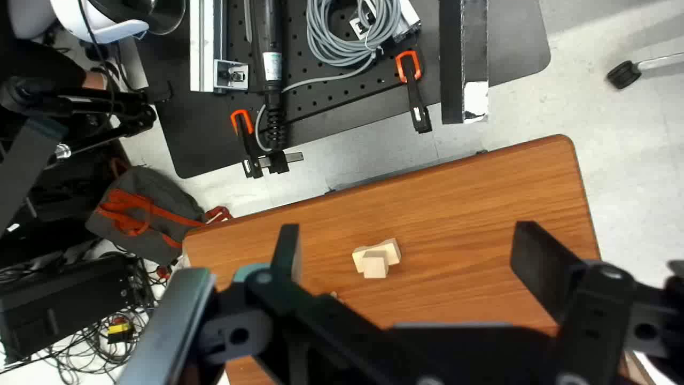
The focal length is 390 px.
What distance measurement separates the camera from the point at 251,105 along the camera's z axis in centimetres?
62.0

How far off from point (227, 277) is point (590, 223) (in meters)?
0.542

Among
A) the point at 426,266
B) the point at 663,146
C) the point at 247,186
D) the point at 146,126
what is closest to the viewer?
the point at 426,266

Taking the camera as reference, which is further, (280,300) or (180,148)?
(180,148)

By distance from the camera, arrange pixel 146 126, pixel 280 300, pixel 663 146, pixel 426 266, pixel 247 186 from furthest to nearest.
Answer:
pixel 247 186, pixel 663 146, pixel 146 126, pixel 426 266, pixel 280 300

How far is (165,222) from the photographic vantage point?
1457 mm

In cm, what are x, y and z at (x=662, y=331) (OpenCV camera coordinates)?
(9.2, 3.9, 11.3)

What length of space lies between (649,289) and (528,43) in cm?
46.7

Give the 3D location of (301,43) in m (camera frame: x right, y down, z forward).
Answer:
(-0.060, -0.221, 0.577)

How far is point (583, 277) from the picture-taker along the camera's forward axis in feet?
0.385

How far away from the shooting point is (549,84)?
1178mm

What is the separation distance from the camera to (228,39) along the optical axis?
608 mm

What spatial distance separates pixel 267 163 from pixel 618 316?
0.592 m

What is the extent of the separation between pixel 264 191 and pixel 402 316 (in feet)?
3.207

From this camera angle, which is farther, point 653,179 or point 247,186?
point 247,186

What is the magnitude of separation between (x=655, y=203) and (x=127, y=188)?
5.591ft

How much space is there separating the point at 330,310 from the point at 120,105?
64.2 centimetres

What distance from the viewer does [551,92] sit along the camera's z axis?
1179 millimetres

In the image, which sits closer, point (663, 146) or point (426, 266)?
point (426, 266)

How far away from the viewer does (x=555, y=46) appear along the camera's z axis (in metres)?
1.161

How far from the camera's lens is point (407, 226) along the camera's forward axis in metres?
0.564

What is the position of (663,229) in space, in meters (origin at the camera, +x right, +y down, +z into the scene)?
(0.942, 0.105, 1.151)

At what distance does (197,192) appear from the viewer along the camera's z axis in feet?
5.042
